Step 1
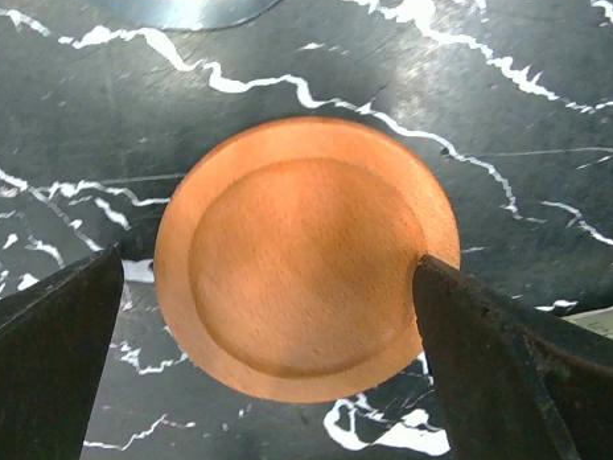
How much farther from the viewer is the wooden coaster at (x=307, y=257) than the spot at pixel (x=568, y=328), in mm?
53 mm.
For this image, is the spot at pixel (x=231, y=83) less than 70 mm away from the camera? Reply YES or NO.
NO.
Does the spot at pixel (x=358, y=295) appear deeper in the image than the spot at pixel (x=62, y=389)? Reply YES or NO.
YES.
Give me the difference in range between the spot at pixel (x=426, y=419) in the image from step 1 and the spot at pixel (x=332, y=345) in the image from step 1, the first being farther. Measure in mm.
25 mm.
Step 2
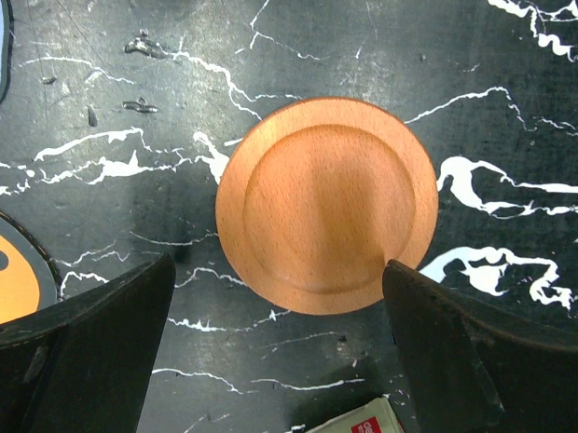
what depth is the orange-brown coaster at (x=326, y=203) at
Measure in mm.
146 mm.
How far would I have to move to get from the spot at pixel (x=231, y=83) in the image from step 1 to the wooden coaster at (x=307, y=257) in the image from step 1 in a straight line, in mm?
52 mm.
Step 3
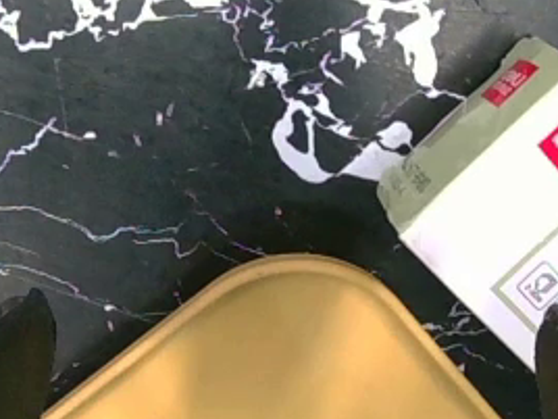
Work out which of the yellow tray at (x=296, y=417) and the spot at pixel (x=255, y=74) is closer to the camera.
The spot at pixel (x=255, y=74).
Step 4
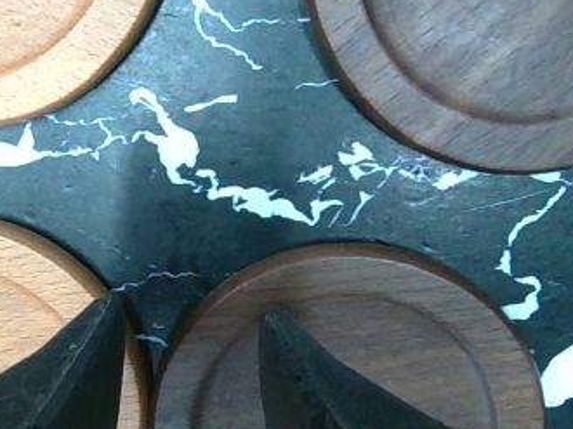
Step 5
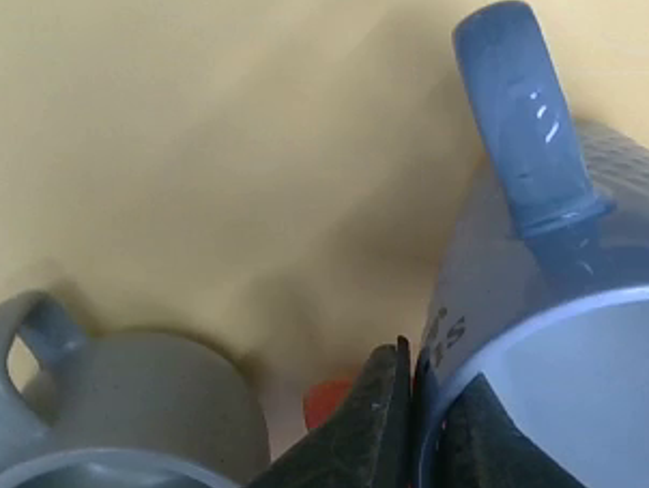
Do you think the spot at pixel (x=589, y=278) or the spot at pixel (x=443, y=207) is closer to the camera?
The spot at pixel (x=589, y=278).
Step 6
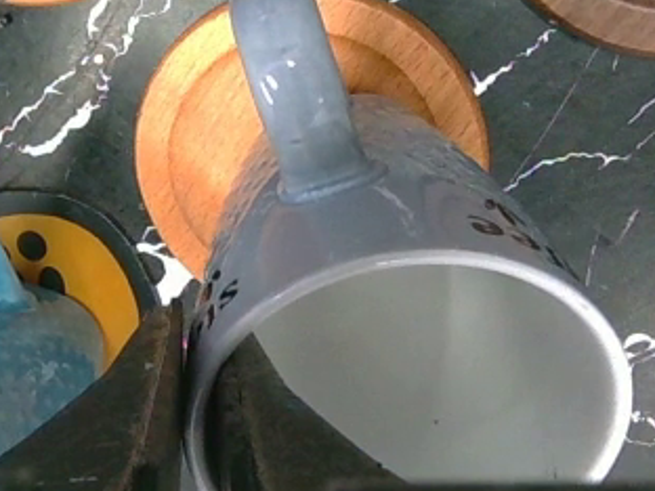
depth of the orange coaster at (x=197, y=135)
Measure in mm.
210 mm.
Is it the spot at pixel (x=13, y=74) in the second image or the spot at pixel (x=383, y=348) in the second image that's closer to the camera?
The spot at pixel (x=13, y=74) in the second image.
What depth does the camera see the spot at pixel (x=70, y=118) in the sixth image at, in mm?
219 mm.
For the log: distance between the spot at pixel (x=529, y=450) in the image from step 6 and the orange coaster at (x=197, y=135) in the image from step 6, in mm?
111 mm.
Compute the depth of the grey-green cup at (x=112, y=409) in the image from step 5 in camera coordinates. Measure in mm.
180 mm.
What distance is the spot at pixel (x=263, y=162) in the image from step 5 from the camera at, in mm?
195 mm.
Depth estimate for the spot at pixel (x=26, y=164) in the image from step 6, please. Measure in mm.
227 mm.
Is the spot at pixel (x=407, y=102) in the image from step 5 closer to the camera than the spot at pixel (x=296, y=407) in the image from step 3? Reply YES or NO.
YES.
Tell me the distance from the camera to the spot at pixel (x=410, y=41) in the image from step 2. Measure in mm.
139 mm.
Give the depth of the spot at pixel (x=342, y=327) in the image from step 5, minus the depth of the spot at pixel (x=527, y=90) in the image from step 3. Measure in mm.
41 mm.
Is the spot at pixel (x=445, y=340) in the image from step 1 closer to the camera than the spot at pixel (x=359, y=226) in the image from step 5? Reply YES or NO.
YES.
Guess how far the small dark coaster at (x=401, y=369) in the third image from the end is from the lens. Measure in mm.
156 mm.
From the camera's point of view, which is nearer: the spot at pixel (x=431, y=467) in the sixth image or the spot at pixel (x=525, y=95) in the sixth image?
The spot at pixel (x=431, y=467) in the sixth image.
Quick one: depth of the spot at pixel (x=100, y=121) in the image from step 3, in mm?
203 mm.
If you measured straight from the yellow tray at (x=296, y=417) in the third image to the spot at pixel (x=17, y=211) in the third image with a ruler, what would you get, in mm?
95 mm.
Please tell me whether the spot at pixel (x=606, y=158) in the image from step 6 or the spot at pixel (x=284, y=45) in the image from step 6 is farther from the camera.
The spot at pixel (x=606, y=158) in the image from step 6.
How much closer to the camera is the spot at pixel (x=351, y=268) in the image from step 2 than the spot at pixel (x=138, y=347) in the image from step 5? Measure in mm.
50 mm.
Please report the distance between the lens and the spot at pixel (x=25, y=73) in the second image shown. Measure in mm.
132 mm.
